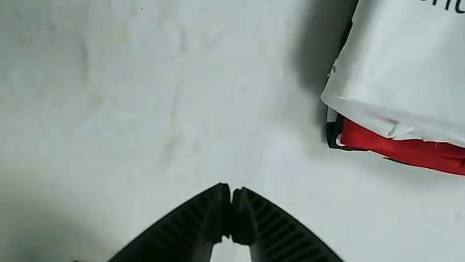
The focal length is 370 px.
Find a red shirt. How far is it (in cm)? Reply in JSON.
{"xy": [417, 144], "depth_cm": 24.4}
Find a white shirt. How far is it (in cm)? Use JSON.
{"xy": [433, 43], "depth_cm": 21.8}
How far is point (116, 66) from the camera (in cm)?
23.2
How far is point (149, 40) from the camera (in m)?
0.234
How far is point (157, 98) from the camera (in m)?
0.239
